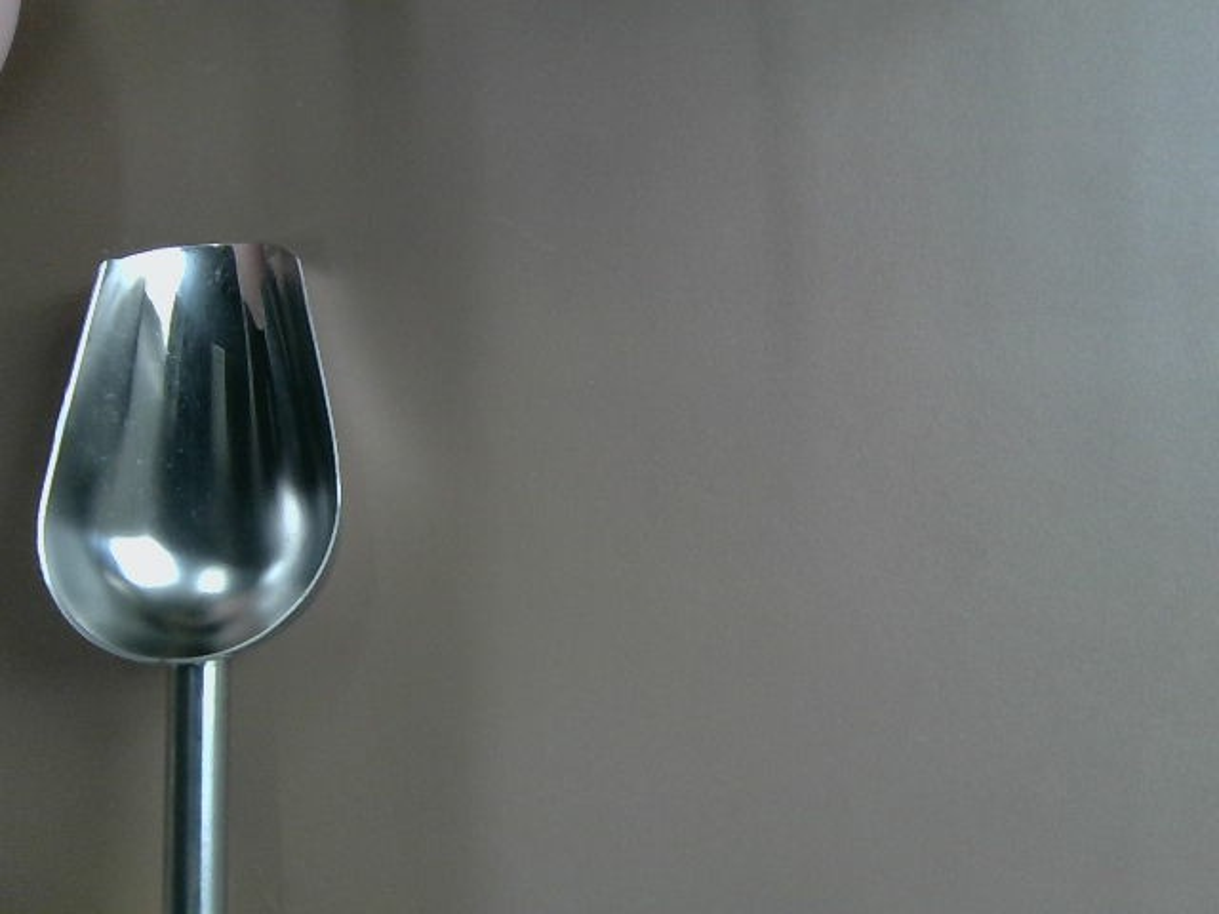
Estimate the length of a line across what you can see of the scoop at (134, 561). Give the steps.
Real size ~ 8.7 cm
Edges: (36, 540), (308, 599)
Apparent size = sqrt((308 - 36)**2 + (599 - 540)**2) = 278 px
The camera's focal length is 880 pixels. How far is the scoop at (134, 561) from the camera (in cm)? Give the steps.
Distance = focal length * real size / apparent size = 880 * 8.7 / 278 = 27.5 cm
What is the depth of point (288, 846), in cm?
31.9
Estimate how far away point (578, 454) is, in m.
0.320
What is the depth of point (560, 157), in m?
0.320
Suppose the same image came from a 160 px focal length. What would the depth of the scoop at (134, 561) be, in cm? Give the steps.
Distance = focal length * real size / apparent size = 160 * 8.7 / 278 = 5.0 cm
